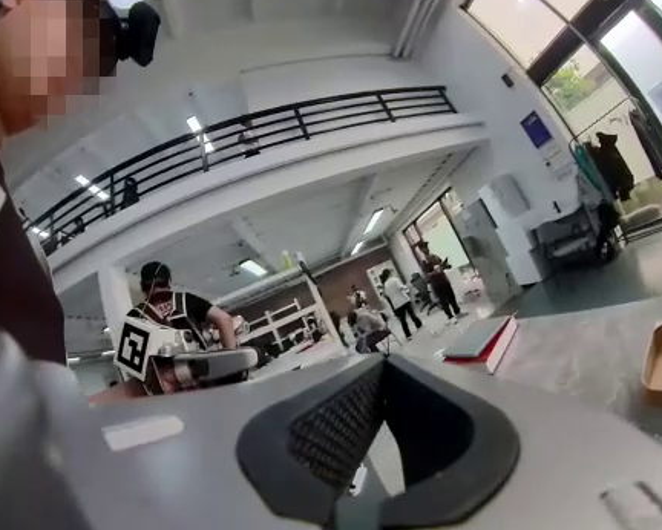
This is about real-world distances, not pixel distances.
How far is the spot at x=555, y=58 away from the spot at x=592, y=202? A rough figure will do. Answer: 1.9 metres
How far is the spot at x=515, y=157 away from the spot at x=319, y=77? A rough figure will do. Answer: 3.3 metres
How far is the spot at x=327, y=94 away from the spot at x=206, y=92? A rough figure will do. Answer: 2.6 metres
